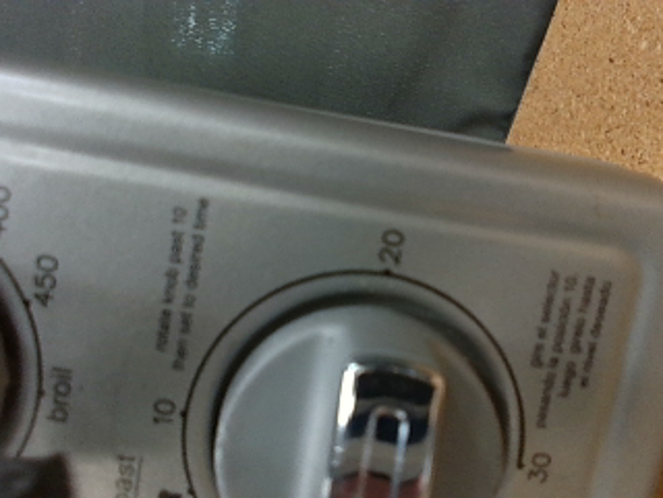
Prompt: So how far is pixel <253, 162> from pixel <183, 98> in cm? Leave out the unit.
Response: 1.2

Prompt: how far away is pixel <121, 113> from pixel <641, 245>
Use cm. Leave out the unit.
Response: 6.6

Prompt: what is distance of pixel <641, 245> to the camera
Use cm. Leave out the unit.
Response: 8.1

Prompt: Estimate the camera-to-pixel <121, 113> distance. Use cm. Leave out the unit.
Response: 7.5

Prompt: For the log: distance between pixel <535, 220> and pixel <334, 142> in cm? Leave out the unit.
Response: 2.7

